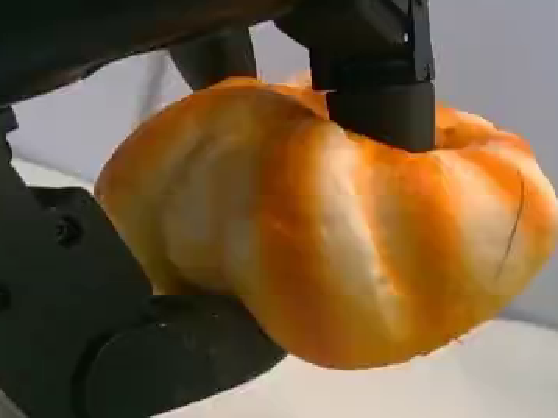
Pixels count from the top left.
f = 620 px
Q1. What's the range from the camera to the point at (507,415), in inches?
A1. 15.3

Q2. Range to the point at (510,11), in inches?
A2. 16.8

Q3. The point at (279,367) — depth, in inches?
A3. 14.4

